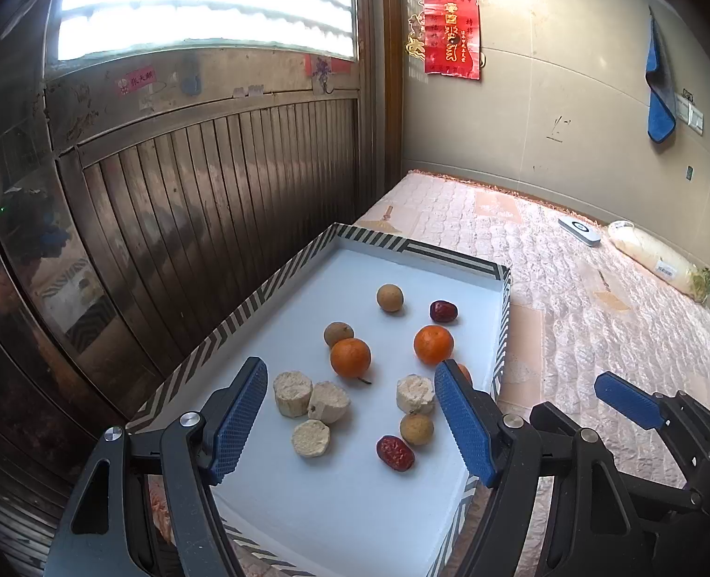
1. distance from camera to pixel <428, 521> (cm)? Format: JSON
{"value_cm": 13.5}
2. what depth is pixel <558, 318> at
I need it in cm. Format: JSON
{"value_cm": 27.7}
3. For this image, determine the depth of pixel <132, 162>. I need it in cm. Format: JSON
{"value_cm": 19.4}
